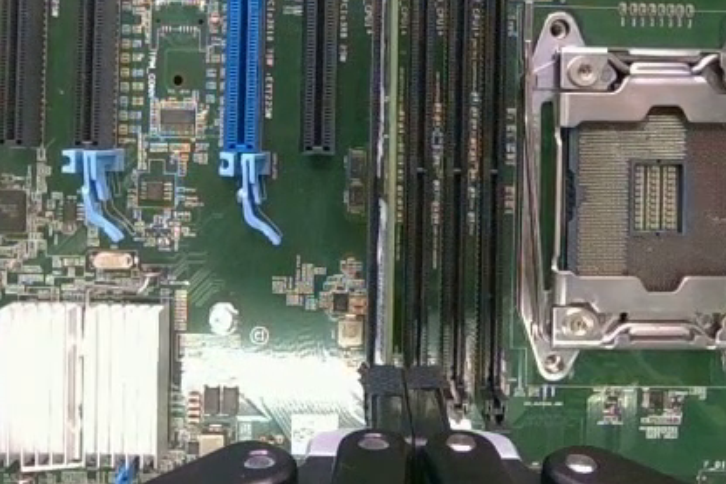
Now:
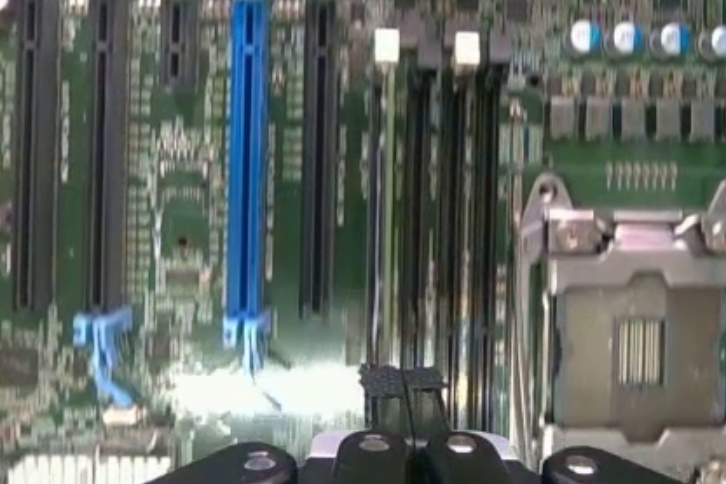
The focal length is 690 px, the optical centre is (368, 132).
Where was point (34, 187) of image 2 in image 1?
[23, 14]
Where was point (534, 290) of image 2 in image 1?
[546, 129]
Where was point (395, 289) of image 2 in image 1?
[400, 129]
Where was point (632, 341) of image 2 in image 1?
[649, 185]
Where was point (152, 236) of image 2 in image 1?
[146, 75]
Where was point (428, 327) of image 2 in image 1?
[435, 169]
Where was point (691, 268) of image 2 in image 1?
[711, 105]
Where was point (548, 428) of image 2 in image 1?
[562, 276]
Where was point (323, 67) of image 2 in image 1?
out of view
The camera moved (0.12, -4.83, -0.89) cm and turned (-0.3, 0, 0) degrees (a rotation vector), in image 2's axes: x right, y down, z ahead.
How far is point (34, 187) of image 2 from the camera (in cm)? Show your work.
Match in image 1: (23, 14)
Lens distortion: small
Corrected for the turn = (23, 14) rotated by (0.3, 0, 0) degrees = (23, 10)
Shift in y = 10 − 187 = -177 px
Pixels from centre = 10 − 132 = -122 px
Depth = (focal length × move down − pixels from centre × move ahead) / shift = (690 × (-4.83) − (-122) × (-0.89)) / (-177) = (-3332.7 − 108.58) / (-177) = -3441.28 / (-177) = 19.4 cm
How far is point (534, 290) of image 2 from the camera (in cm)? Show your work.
Match in image 1: (546, 129)
Lens distortion: small
Corrected for the turn = (546, 129) rotated by (0.3, 0, 0) degrees = (546, 125)
Shift in y = 125 − 290 = -165 px
Pixels from centre = 125 − 132 = -7 px
Depth = (focal length × move down − pixels from centre × move ahead) / shift = (690 × (-4.83) − (-7) × (-0.89)) / (-165) = (-3332.7 − 6.23) / (-165) = -3338.93 / (-165) = 20.2 cm
